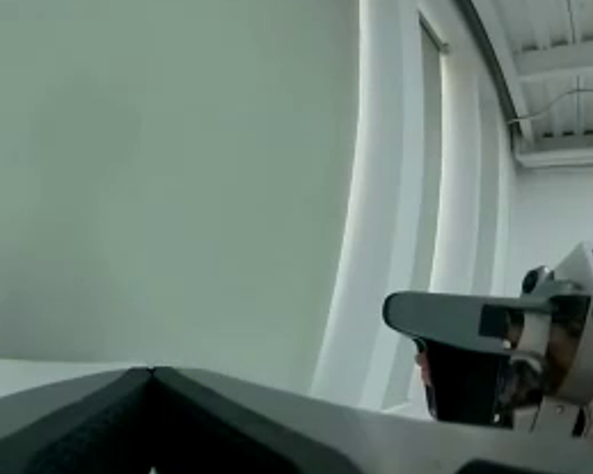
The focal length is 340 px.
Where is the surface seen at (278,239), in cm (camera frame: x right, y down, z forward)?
(-4.7, 0.6, 94.4)

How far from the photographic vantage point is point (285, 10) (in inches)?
36.84

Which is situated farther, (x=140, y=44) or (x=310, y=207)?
(x=310, y=207)

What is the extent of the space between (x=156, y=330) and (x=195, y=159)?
0.376m

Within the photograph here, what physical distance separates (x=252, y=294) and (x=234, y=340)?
0.122 metres

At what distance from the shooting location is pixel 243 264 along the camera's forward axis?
0.849m

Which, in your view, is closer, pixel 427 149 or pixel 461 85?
pixel 427 149

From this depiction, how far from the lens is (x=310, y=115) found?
103.1 cm

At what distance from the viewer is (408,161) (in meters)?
1.243

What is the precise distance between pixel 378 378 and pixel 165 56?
45.66 inches

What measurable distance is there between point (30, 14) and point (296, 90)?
2.380 ft

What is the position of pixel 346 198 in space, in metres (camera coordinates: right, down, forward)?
(0.168, -0.127, 1.210)

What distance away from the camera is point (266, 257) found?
912mm

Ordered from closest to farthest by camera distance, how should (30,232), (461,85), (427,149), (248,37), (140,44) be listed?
(30,232), (140,44), (248,37), (427,149), (461,85)

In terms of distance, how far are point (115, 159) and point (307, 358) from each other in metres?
0.845

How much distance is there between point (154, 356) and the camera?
26.17 inches

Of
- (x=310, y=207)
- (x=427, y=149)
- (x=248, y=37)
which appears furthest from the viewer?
(x=427, y=149)

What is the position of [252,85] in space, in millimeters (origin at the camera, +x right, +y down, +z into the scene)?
(-91, -379, 837)

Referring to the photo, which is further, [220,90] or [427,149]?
[427,149]

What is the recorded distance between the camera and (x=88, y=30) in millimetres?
488

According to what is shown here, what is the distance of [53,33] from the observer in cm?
43.7

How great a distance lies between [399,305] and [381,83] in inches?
47.37

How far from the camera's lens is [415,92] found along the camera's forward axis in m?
1.314
